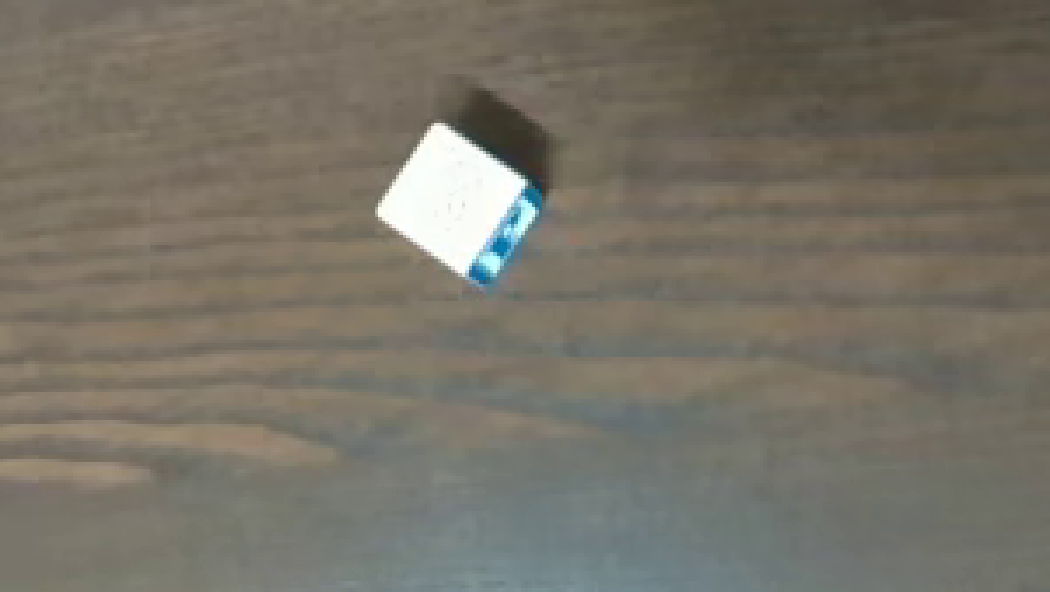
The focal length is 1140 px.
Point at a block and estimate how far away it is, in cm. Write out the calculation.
Pixel: (460, 204)
Edges: (431, 253), (492, 159)
Span in pixels = √((492 − 431)² + (253 − 159)²) = 112 px
Physical span ≈ 2.9 cm
Depth = focal length × physical span / span in pixels = 1140 × 2.9 / 112 = 29.5 cm
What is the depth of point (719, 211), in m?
0.313
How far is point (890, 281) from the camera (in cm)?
30.4
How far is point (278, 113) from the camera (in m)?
0.340
